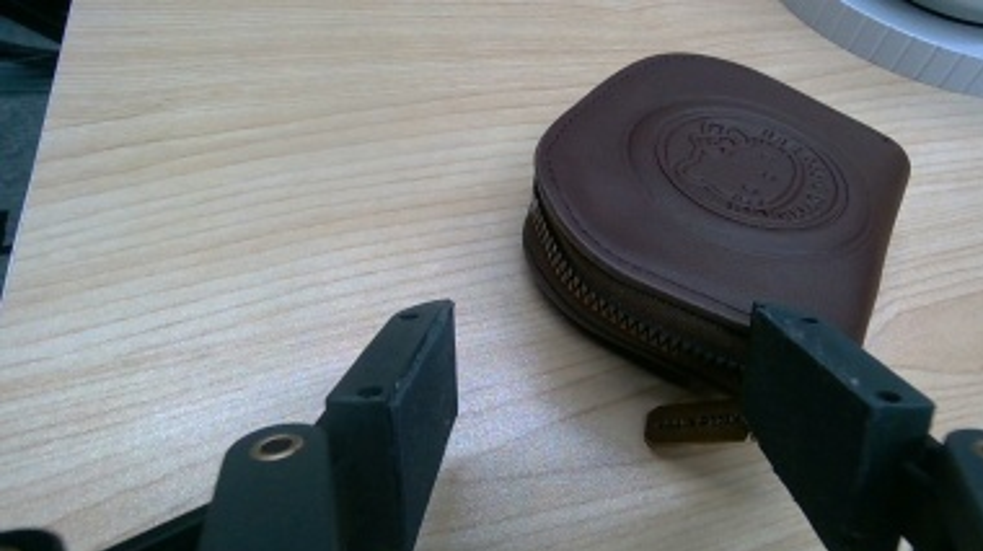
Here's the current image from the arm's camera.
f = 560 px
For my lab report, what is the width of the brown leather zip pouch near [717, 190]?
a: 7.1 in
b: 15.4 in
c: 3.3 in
c
